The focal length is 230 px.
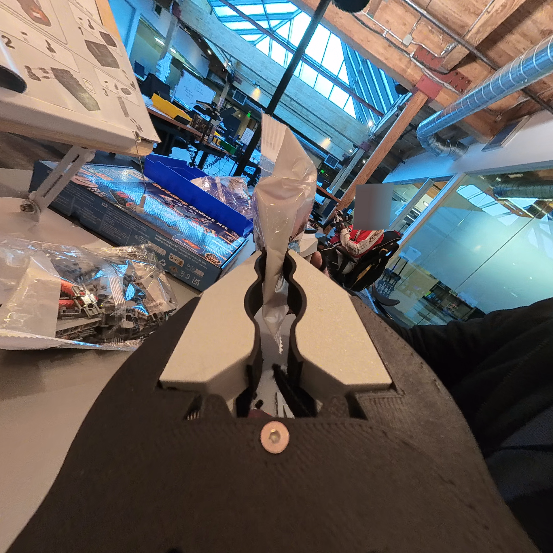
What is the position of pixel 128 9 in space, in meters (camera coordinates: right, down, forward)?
(-3.189, -5.755, 4.993)

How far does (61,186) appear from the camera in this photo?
303 millimetres

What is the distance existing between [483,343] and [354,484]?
47.2 centimetres

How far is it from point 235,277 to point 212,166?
16.042 feet

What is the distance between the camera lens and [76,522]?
1.53 inches

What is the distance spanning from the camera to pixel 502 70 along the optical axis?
6.912ft

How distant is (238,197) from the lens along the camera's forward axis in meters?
0.711

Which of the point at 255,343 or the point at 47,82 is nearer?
the point at 255,343

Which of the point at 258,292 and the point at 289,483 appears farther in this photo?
the point at 258,292

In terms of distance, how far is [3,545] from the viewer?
0.129 m

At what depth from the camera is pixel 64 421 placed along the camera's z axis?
7.17 inches

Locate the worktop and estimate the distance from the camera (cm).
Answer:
(45, 404), 18.4 cm

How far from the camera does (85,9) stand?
267mm

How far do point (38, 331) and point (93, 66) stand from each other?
0.945 ft

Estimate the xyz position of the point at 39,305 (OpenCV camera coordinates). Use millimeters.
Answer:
(-197, 24, 193)

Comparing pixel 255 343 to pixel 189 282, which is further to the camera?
pixel 189 282

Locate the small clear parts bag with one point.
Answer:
(282, 197)

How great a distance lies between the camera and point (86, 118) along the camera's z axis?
22.5 cm

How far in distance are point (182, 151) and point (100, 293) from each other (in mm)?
4962
